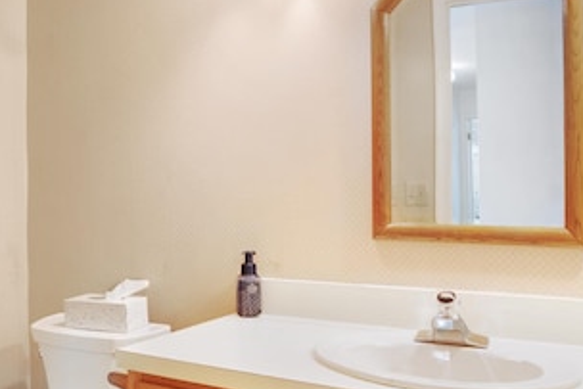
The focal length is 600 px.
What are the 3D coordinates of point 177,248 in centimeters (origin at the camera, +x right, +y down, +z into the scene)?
(-38, 18, 193)

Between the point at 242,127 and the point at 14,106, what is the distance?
0.97 m

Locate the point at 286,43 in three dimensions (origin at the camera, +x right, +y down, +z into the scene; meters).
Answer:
(-0.02, -0.44, 1.79)

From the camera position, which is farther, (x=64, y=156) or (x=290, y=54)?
(x=64, y=156)

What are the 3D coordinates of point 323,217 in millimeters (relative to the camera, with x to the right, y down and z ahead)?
(82, 68, 1732)

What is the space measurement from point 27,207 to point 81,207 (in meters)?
0.28

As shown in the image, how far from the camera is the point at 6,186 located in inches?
84.4

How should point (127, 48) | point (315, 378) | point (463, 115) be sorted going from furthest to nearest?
point (127, 48) > point (463, 115) > point (315, 378)

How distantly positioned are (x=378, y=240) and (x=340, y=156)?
10.1 inches

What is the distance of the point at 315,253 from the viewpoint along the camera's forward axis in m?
1.73

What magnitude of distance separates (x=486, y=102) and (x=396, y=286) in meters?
0.51

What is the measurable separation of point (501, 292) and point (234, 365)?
0.73 m

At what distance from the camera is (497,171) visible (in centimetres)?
155

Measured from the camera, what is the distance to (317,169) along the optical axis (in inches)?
68.7

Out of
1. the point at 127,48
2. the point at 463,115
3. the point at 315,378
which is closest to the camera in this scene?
the point at 315,378

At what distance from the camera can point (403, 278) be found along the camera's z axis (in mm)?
1640

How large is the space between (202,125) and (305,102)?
0.36 m

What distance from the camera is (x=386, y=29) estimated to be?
1666 millimetres

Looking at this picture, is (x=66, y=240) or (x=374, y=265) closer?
(x=374, y=265)

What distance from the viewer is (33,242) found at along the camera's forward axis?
220cm

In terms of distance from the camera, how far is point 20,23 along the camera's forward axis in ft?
7.29

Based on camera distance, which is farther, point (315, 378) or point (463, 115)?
point (463, 115)

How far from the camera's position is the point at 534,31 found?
5.06 ft
